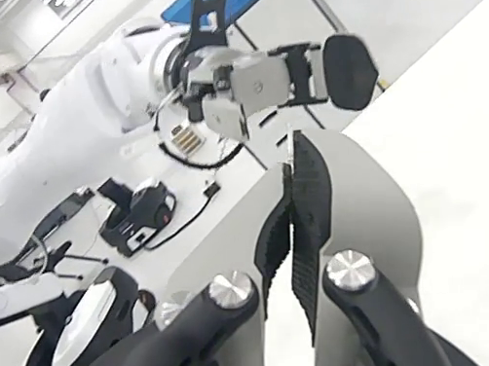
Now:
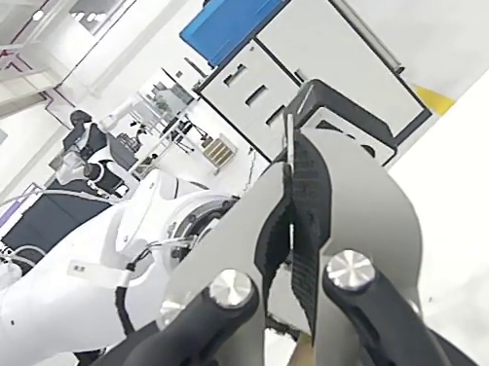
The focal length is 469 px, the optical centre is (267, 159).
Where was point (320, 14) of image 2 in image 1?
[298, 7]
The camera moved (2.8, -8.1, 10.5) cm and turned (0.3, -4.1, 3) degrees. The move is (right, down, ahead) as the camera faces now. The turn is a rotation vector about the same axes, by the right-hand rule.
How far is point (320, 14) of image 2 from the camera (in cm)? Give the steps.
In image 1: (298, 7)
Lens distortion: small
Without the rotation = (298, 7) rotated by (-0.3, 4.1, -3) degrees = (324, 6)
Parallax in y = 6 − 14 = -8 px, too small to triangulate
Estimated depth ≈ 206.9 cm
